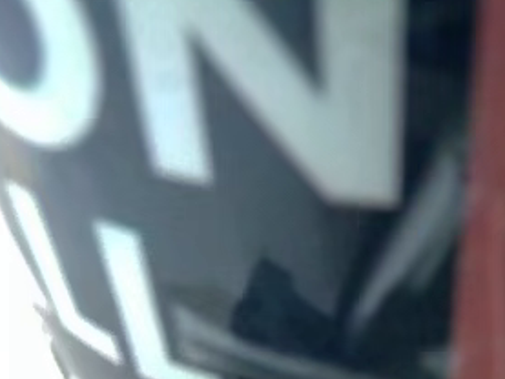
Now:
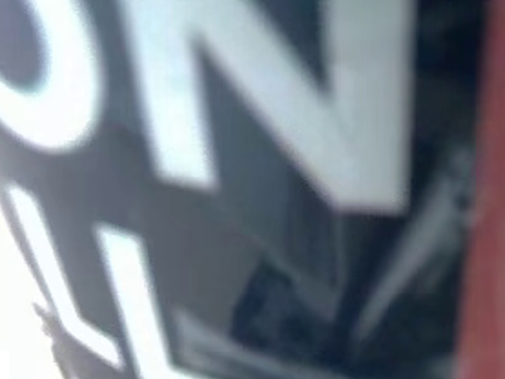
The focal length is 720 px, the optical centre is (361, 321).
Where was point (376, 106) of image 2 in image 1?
moved
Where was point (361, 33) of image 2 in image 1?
moved
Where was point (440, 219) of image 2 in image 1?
moved
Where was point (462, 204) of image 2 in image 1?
moved
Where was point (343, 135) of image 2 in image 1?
moved
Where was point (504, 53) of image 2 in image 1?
moved
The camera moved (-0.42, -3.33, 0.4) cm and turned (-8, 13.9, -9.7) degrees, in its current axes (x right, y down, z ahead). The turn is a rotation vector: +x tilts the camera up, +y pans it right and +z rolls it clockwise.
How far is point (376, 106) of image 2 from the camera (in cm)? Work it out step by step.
Match in image 1: it moved, so can't triangulate
Estimated depth ≈ 3.5 cm
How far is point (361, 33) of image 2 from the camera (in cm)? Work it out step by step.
Match in image 1: it moved, so can't triangulate
Estimated depth ≈ 3.4 cm
